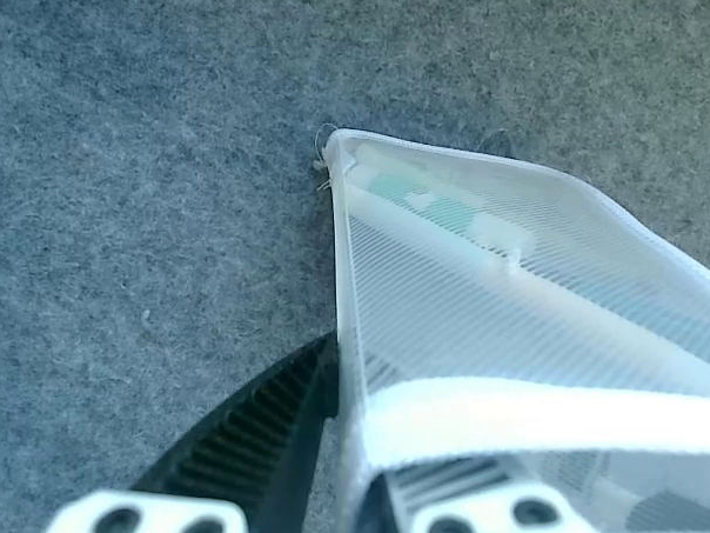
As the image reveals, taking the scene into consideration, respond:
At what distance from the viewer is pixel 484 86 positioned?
0.292 m

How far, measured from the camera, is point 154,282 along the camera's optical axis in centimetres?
25.3

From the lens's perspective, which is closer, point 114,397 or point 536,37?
point 114,397

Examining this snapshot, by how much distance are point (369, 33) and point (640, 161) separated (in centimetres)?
17.2

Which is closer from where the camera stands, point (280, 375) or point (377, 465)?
point (377, 465)

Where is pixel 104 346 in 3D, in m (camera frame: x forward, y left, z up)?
(0.247, 0.116, -0.037)

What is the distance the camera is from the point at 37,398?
0.789 feet

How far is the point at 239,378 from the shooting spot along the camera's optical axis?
25.8 cm

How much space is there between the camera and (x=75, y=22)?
252 mm

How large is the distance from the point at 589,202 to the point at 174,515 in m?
0.272

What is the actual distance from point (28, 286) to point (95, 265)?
0.030m

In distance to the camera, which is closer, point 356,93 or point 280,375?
point 280,375

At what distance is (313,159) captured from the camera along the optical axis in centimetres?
27.1

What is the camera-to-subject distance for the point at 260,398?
0.106 meters

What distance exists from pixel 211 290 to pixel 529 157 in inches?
7.27

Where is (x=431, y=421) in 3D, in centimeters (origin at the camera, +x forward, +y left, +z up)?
(9.0, -1.3, -2.6)

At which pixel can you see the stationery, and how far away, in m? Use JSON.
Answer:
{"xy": [433, 207], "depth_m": 0.252}

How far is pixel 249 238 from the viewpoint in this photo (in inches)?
10.34
